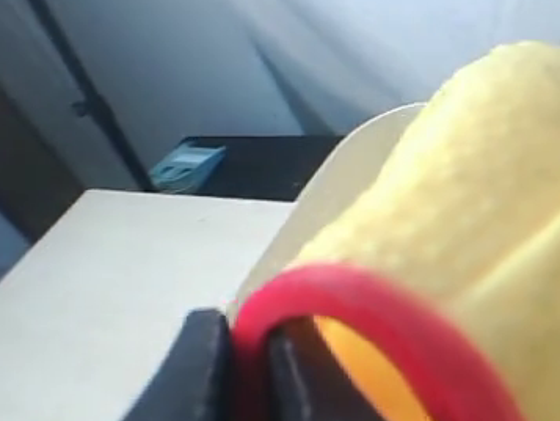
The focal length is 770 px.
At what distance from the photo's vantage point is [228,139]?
1222 mm

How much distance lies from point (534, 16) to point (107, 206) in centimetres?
54.1

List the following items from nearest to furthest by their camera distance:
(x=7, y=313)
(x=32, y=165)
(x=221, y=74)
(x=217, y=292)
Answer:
(x=217, y=292), (x=7, y=313), (x=221, y=74), (x=32, y=165)

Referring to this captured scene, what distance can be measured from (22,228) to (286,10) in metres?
1.111

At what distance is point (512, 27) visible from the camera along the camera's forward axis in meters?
0.662

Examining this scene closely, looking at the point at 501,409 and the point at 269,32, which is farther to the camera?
the point at 269,32

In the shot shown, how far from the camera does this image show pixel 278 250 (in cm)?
49.9

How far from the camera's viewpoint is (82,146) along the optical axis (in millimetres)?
1721

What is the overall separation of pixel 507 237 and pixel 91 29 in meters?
1.211

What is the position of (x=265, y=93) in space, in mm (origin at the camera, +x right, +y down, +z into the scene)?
(-20, -167, 1097)

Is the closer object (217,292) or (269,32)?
(217,292)

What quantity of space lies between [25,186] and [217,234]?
3.607 feet

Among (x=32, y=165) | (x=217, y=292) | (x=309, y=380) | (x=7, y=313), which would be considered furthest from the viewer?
(x=32, y=165)

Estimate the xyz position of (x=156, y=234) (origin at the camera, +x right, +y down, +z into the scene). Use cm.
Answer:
(-13.6, 2.7, 84.3)

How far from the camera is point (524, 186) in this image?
0.367 ft

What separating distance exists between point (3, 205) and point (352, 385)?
1730mm

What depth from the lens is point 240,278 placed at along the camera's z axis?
716 mm

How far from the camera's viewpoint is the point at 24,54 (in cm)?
154.2

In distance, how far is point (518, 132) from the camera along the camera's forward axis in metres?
0.118

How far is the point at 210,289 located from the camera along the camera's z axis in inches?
28.61

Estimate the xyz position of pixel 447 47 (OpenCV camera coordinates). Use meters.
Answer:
(0.156, -0.151, 0.719)

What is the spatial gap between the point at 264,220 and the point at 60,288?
251 millimetres

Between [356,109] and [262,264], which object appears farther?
[356,109]
